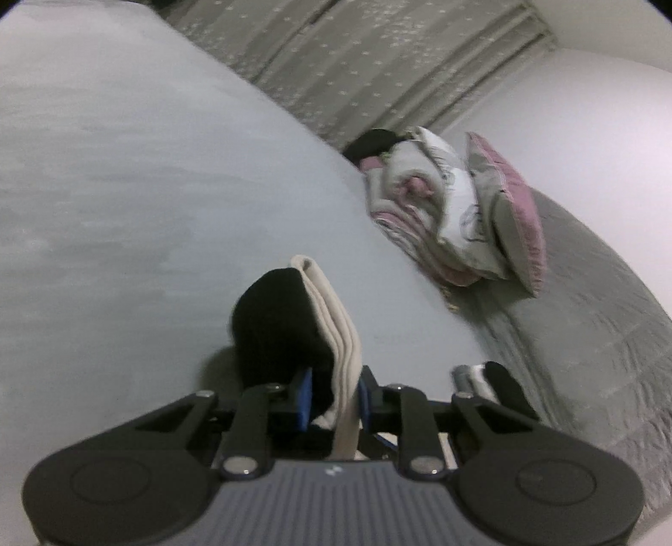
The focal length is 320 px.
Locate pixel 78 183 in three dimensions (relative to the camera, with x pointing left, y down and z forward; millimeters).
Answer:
(258, -96, 233)

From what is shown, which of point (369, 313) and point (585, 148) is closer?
point (369, 313)

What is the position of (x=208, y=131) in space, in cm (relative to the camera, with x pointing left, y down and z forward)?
(25.0, -28.5, 55.2)

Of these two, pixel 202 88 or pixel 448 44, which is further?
pixel 448 44

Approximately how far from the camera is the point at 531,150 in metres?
1.568

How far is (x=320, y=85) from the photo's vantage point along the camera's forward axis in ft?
6.829

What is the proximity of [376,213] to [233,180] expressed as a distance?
0.657 meters

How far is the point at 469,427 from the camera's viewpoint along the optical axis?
73 mm

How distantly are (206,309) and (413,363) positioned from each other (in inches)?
15.53

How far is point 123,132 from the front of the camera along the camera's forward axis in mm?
339

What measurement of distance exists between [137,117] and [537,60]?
308.7cm

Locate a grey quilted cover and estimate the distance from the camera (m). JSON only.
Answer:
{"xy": [592, 316], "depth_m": 0.787}

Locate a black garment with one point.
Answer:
[281,320]

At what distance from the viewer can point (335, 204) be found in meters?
0.835

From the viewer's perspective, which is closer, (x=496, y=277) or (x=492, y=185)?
(x=492, y=185)

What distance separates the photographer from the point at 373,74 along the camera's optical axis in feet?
6.740

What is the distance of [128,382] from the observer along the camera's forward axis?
0.175 meters

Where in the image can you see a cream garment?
(337, 320)

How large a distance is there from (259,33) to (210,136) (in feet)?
6.423

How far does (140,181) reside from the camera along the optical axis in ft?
1.027

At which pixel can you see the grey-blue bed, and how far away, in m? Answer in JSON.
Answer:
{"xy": [123, 167], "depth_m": 0.303}
